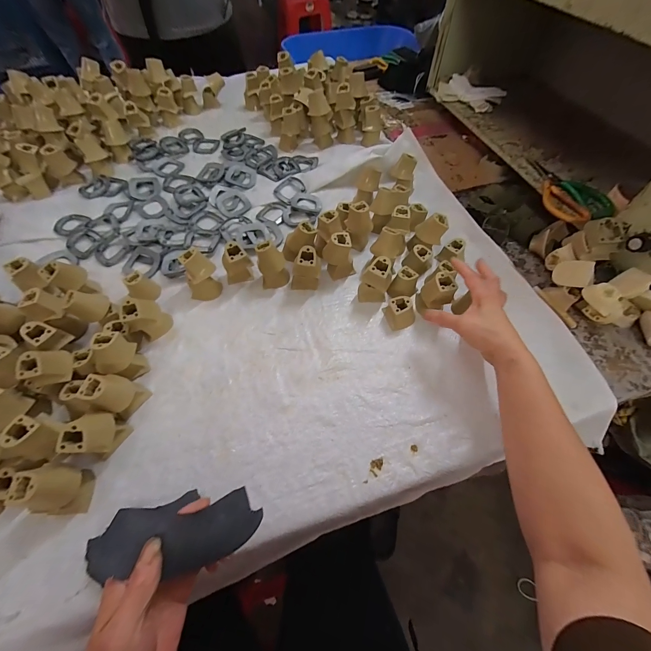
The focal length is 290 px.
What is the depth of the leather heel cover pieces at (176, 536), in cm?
22.7
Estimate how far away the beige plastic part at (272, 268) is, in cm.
46.0
